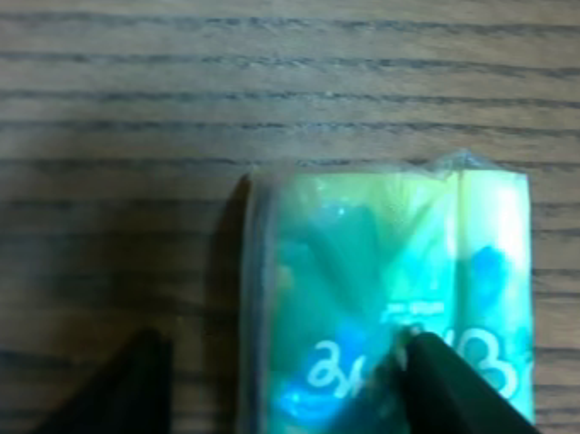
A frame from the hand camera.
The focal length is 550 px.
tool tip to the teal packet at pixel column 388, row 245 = 1.0 in.
